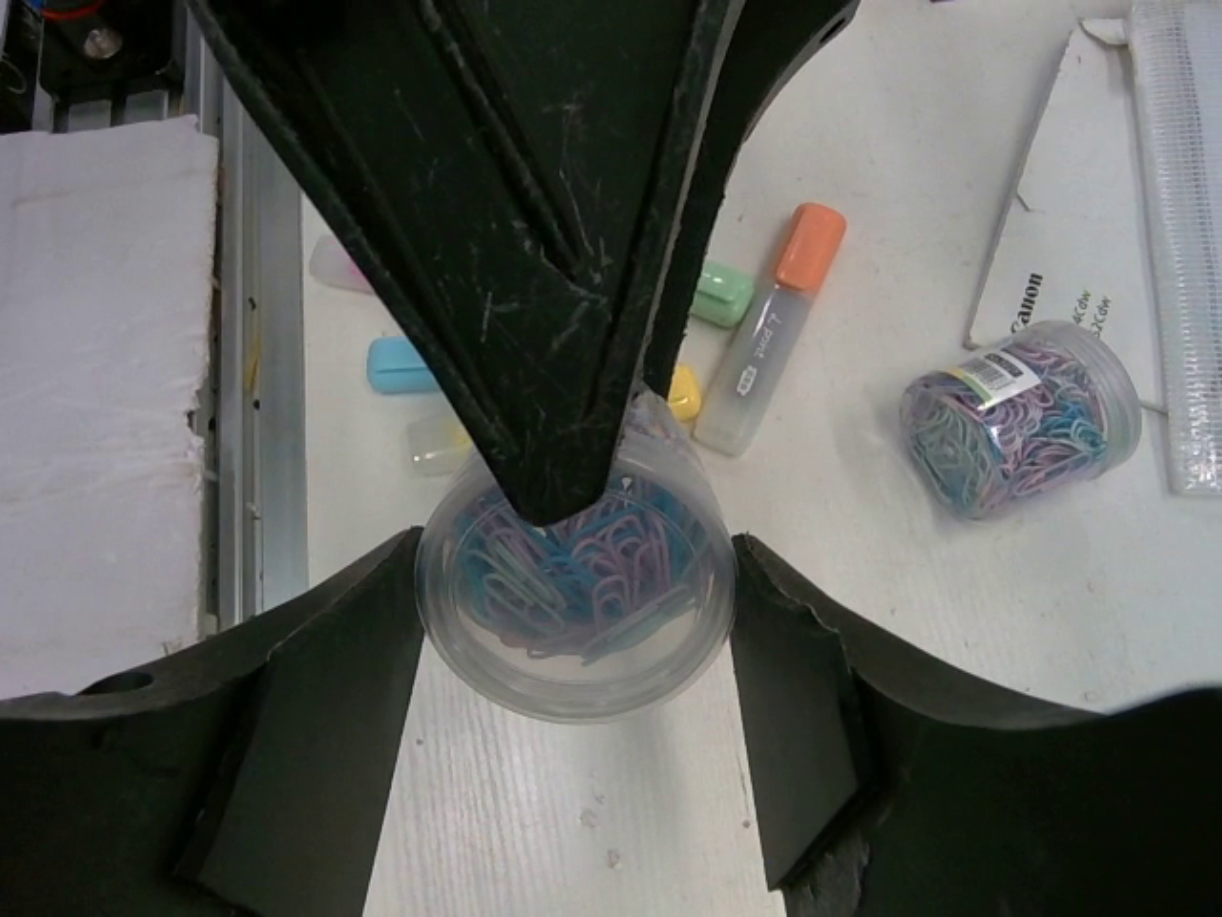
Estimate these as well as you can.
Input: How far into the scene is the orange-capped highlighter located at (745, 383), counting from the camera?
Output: 11.7 in
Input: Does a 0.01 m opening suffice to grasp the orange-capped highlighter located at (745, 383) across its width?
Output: no
